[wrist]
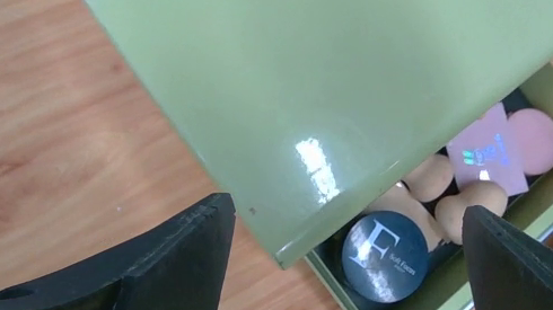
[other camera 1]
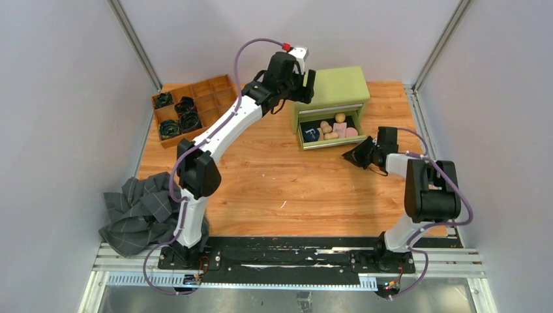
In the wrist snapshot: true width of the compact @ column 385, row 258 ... 63 mm
